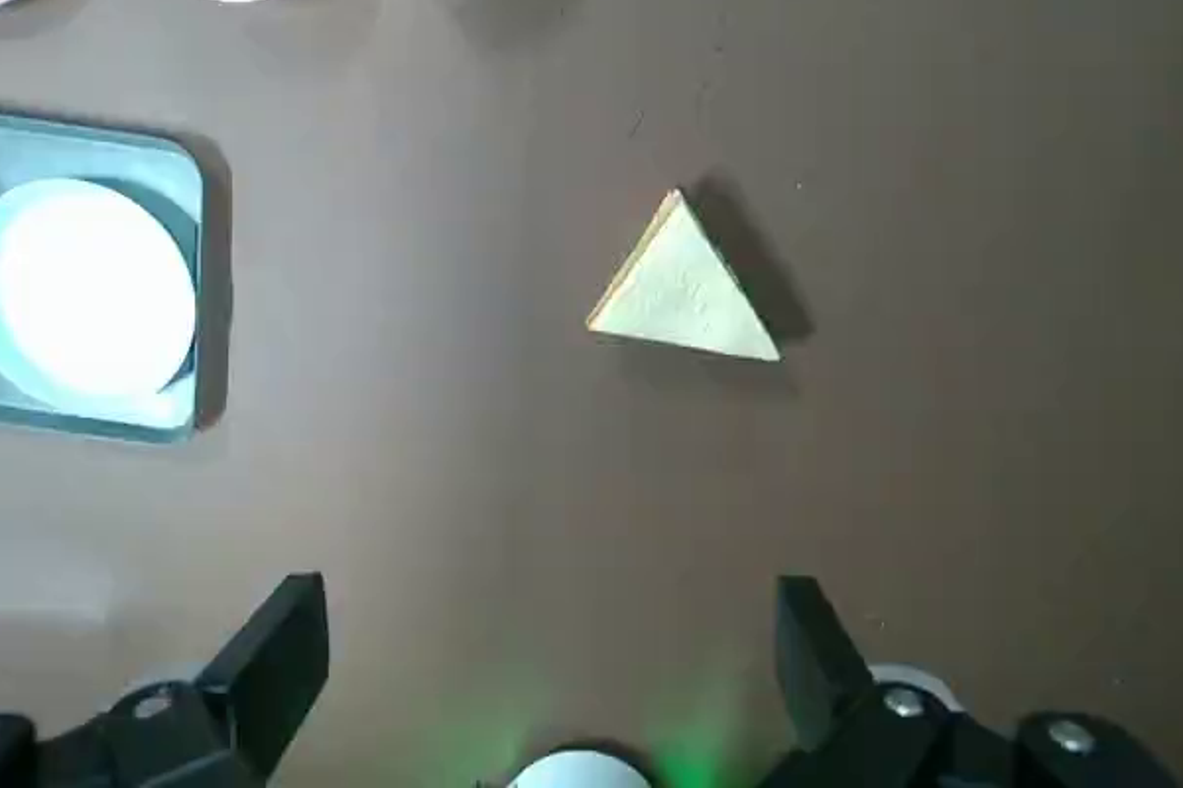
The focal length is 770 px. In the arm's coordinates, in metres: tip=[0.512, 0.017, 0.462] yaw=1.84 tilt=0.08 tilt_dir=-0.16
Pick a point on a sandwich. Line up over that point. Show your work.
Sandwich: pixel (684, 292)
Going straight down, the gripper lands at: (608, 286)
Gap right in the picture ≈ 0.056 m
Gap up in the picture ≈ -0.002 m
Picture right, in the arm's axes = (cos(yaw), sin(yaw)) = (cos(1.84), sin(1.84)) = (-0.266, 0.964)
Picture up, in the arm's axes = (-sin(yaw), cos(yaw)) = (-0.964, -0.266)
Move = gap right * picture right + gap up * picture up = 0.056 * (-0.266, 0.964) + (-0.002) * (-0.964, -0.266) = (-0.013, 0.055) m
Target = tip + move = (0.512, 0.017) + (-0.013, 0.055) = (0.499, 0.072) m
Distance to move = sqrt((-0.013)^2 + 0.055^2) = 0.057 m
Lined up before moving (within 0.02 m)? 0.057 >= 0.02, so no
